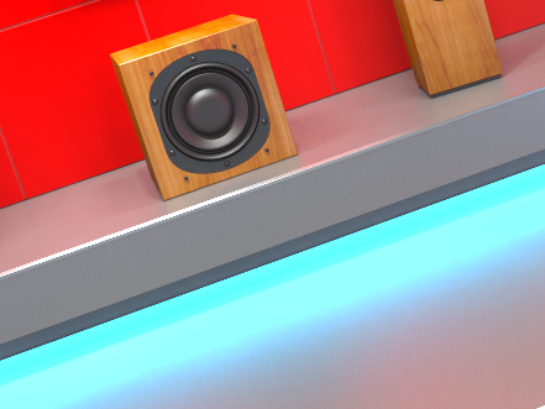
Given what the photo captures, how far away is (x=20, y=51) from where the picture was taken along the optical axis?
318 centimetres

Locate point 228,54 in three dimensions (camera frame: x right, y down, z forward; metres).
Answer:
(-0.11, -0.37, 2.69)

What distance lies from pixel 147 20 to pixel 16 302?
1.07m

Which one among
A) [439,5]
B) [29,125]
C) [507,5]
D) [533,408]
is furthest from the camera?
[507,5]

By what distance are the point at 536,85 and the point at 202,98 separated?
2.72 feet

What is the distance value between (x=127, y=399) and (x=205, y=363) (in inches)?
7.0

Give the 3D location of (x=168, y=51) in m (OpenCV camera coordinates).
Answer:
(-0.25, -0.37, 2.66)

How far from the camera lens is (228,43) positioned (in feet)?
8.81

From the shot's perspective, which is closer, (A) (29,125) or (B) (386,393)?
(B) (386,393)

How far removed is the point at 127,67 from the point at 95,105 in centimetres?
64

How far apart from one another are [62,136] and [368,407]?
164 centimetres

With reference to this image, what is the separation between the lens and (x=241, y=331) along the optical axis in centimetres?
245

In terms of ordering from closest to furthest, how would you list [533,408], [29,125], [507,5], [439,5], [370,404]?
[533,408], [370,404], [439,5], [29,125], [507,5]

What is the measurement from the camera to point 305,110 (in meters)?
3.30

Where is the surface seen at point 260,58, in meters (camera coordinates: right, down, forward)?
(-0.03, -0.36, 2.71)

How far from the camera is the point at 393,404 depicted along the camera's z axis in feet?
6.28

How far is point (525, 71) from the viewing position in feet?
9.57

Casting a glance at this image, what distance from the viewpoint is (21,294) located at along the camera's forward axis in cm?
253

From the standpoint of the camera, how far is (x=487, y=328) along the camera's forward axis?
2089 millimetres

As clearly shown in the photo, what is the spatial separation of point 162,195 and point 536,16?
1.47 meters

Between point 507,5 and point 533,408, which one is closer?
point 533,408

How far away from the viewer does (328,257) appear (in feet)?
9.01

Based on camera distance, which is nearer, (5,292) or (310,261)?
(5,292)
